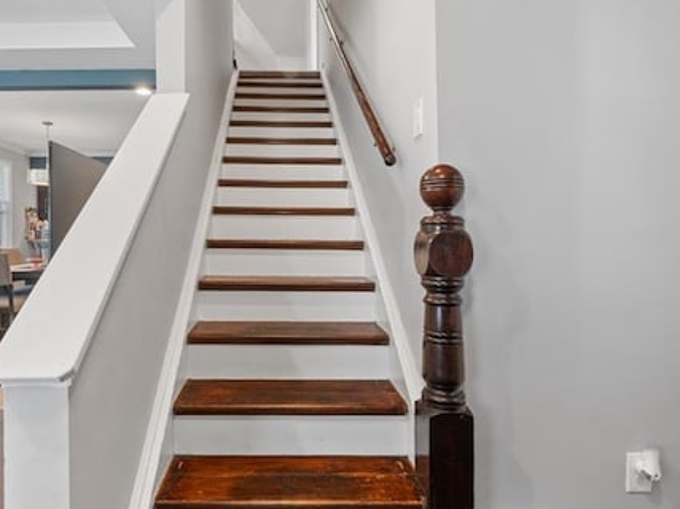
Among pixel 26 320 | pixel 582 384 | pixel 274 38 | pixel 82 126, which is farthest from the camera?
pixel 274 38

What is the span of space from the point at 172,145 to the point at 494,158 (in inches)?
42.3

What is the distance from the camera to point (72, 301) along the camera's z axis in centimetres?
93

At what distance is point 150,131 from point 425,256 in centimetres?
105

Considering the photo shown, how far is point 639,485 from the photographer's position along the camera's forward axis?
1.46 metres

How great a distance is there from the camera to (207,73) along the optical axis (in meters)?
2.53

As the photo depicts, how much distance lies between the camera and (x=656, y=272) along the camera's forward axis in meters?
1.45

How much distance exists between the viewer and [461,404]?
1306mm

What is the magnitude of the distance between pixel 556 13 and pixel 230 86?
2.78 metres

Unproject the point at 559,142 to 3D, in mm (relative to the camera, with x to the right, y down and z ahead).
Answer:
(614, -323, 1395)

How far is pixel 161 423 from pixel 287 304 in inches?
29.9

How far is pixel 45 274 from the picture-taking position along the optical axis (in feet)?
3.24

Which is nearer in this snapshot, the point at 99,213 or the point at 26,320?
the point at 26,320

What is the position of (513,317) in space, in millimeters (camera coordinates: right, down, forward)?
(479, 174, 1396)

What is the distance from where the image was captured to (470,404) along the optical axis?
139cm

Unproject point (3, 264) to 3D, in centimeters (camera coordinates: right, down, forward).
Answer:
(-373, 12, 473)

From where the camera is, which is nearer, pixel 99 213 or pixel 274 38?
pixel 99 213

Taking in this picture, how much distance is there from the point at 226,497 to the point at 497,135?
4.18ft

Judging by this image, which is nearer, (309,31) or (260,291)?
(260,291)

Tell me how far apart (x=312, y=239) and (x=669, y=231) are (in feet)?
4.75

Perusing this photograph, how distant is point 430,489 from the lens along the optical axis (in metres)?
1.31

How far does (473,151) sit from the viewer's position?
1362mm

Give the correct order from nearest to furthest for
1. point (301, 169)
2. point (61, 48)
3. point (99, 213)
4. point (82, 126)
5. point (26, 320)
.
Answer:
point (26, 320)
point (99, 213)
point (301, 169)
point (61, 48)
point (82, 126)
